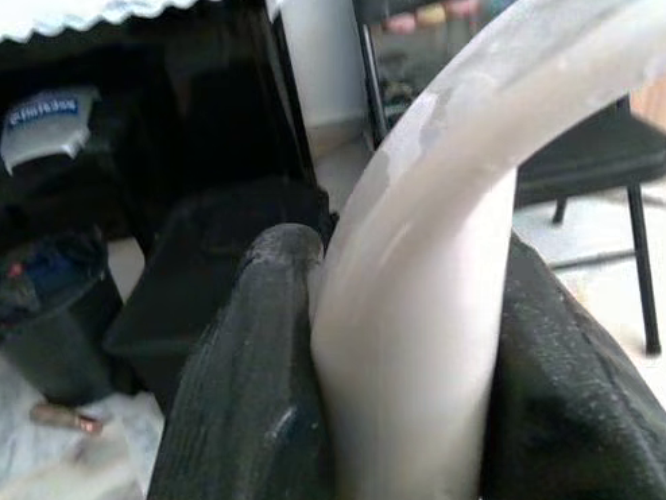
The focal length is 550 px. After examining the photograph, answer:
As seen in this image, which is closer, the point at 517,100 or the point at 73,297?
the point at 517,100

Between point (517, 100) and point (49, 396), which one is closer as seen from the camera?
point (517, 100)

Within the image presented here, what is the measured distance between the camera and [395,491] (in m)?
0.07

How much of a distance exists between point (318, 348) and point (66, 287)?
3.413 ft

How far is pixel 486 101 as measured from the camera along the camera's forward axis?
0.260 feet

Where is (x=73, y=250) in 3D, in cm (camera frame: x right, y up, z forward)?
(-51.9, -0.1, 107.4)

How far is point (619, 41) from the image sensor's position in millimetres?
72

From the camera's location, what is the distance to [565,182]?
2.677 feet

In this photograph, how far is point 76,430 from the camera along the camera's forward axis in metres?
1.03

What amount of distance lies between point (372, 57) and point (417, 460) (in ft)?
2.97

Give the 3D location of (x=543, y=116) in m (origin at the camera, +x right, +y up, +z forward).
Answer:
(0.029, 0.019, 0.077)

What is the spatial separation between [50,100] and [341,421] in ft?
3.87

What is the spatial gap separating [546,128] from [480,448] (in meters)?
0.04

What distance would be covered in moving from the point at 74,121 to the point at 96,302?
1.114 feet

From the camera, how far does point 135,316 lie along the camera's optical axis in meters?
0.91

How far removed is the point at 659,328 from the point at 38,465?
118.7 cm

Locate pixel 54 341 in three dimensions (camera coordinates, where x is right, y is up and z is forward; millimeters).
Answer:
(-494, -163, 951)

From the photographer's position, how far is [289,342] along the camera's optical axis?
6.4cm

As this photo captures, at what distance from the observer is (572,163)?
33.20 inches

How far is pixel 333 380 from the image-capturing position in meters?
0.06

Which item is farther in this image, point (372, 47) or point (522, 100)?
point (372, 47)
